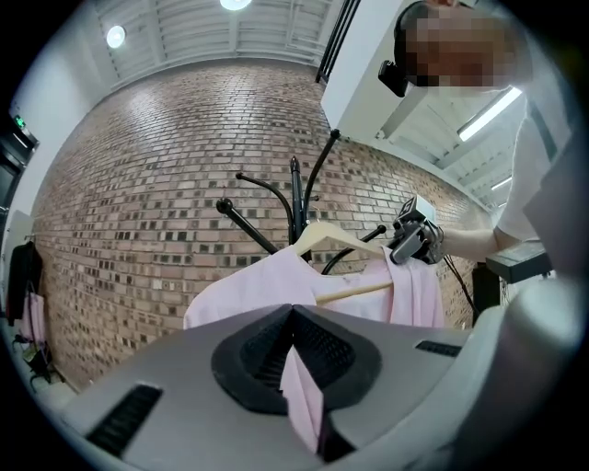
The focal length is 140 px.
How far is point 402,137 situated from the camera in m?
1.394

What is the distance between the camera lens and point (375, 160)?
3.613 ft

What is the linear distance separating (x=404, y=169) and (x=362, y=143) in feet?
1.888

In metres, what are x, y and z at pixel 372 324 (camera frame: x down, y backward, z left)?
(0.052, -0.065, -0.045)

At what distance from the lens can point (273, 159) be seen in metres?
0.849

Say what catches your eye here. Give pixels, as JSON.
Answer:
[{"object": "pink cloth", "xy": [304, 406]}]

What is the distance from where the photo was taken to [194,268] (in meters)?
0.592

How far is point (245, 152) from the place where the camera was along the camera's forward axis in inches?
32.41

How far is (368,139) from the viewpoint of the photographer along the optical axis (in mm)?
1113

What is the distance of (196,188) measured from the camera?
2.277 feet

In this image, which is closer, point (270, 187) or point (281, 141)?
point (270, 187)

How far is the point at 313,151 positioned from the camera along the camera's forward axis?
947 mm

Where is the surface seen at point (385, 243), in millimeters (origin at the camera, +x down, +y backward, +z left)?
(66, -862, -632)

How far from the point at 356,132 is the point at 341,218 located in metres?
0.914

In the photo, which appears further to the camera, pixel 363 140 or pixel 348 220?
pixel 363 140

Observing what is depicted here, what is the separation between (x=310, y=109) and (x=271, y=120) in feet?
1.673

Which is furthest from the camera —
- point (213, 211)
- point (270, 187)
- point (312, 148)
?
point (312, 148)

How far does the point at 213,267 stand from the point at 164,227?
1.232ft
